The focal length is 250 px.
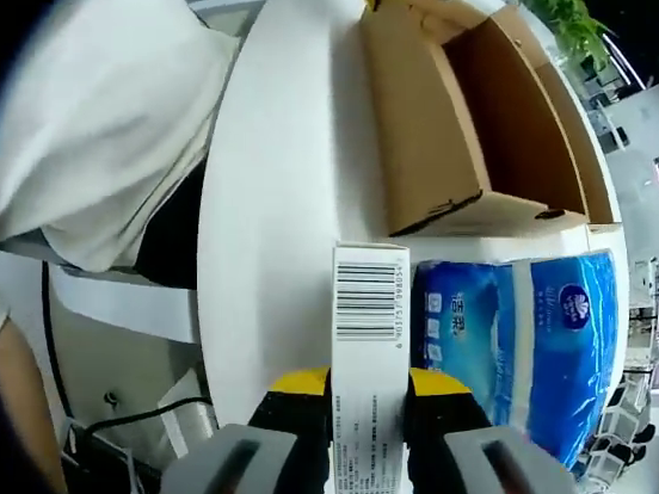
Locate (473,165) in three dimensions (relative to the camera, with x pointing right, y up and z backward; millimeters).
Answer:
(61, 37, -92)

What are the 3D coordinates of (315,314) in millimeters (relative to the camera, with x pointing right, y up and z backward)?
(-9, -42, -153)

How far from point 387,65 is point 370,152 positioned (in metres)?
0.079

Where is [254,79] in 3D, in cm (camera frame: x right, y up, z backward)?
(-6.7, 14.1, -17.1)

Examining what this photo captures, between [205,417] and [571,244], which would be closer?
[205,417]

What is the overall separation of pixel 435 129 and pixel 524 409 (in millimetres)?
153

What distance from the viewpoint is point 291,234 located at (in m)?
0.158

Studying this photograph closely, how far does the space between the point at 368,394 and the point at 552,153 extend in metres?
0.243

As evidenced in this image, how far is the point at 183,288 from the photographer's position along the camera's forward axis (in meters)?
0.226

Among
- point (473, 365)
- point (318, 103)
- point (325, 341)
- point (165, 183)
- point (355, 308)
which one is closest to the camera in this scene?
point (355, 308)

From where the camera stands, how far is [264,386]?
137 mm

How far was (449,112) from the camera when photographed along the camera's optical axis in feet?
0.328

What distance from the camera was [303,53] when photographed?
0.187 meters

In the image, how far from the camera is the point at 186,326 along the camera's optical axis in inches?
7.98

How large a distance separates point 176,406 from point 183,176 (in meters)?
0.217

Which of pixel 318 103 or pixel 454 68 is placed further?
pixel 454 68

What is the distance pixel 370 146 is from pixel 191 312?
215 millimetres

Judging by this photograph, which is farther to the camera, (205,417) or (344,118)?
(205,417)

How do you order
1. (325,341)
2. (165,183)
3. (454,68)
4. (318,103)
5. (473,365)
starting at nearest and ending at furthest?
(473,365), (325,341), (318,103), (165,183), (454,68)

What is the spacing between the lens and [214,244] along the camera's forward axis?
0.145m

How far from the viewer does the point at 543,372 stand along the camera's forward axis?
0.230ft

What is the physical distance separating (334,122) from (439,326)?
0.549ft

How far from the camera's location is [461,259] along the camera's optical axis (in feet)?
0.609
